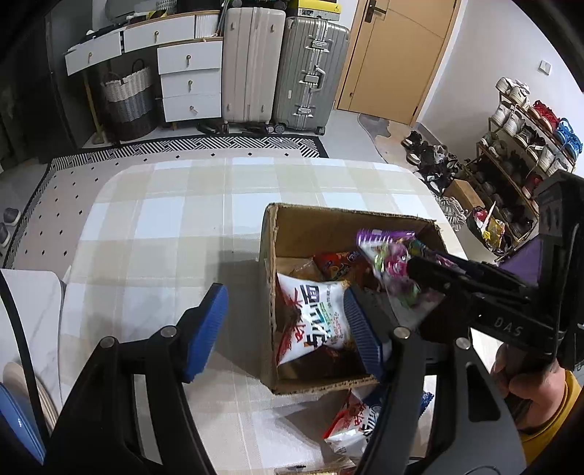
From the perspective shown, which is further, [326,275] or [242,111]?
[242,111]

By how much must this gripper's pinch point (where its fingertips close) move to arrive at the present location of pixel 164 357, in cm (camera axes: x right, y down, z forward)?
(-4.2, 0.9, -7.1)

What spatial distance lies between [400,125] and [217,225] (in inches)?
106.94

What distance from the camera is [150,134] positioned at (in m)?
1.365

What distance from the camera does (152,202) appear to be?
1.154 feet

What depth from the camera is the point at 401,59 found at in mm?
1605

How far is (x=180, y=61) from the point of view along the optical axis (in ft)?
3.161

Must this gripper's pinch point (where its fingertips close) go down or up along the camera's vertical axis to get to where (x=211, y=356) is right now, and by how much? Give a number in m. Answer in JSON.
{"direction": "down", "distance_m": 0.117}

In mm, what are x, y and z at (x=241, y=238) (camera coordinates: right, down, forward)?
(-71, 13, 339)

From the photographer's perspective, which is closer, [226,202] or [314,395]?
[314,395]

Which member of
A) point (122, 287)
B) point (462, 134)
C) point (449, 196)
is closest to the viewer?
point (122, 287)

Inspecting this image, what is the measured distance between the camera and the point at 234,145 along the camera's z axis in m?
1.375

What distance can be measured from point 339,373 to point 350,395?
0.034 meters

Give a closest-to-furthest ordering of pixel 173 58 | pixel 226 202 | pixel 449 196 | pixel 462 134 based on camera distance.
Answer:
pixel 226 202 < pixel 173 58 < pixel 449 196 < pixel 462 134

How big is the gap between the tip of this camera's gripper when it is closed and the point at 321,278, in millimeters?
182

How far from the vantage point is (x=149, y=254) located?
0.294 meters

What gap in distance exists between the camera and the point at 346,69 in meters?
1.722

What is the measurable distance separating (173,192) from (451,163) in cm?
225.2

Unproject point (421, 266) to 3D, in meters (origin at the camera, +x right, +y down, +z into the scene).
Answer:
(0.124, 0.034, 0.181)

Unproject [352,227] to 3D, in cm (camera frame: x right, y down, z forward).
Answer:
(7.8, -0.3, 26.4)

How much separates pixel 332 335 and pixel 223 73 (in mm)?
1496

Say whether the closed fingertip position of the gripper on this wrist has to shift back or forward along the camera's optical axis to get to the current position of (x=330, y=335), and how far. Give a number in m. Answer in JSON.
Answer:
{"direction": "forward", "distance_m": 0.054}

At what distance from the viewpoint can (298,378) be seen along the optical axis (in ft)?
0.743

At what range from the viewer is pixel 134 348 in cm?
6.2

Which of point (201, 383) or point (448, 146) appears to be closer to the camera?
point (201, 383)

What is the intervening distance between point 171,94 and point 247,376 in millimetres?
1575

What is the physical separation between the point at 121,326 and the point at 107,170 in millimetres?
1433
